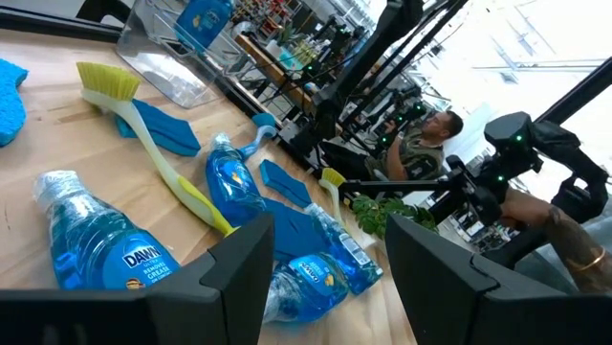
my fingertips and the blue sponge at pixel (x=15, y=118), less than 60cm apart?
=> Yes
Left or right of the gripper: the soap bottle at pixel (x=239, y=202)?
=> Left
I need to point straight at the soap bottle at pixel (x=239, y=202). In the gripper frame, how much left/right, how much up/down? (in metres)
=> Left: 0.093m / down: 0.101m
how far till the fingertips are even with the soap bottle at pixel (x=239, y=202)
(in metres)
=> 0.242m
